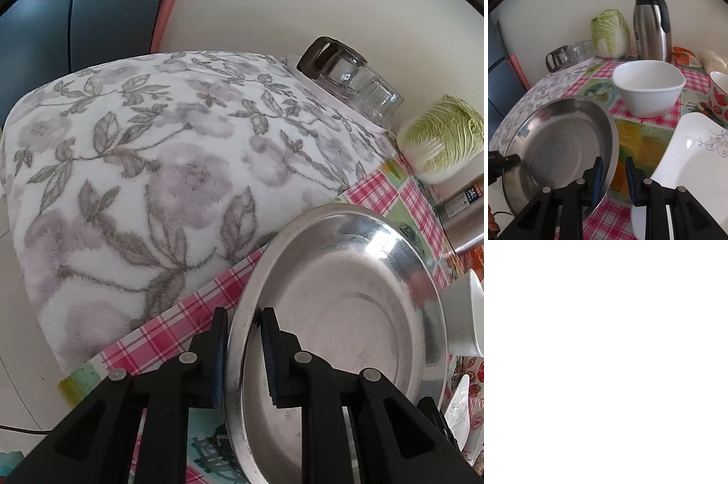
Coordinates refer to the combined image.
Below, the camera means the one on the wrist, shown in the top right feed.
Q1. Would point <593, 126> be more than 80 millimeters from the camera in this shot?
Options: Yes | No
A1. Yes

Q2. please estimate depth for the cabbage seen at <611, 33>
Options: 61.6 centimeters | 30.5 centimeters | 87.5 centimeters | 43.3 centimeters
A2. 30.5 centimeters

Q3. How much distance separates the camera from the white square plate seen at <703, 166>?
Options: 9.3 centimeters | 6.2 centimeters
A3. 9.3 centimeters

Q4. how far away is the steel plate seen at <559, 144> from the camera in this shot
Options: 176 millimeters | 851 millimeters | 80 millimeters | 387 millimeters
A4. 176 millimeters

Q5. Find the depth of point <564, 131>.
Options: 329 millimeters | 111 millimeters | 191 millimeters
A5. 191 millimeters

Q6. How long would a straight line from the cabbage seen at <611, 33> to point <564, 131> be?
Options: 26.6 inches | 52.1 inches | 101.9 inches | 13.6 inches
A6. 13.6 inches

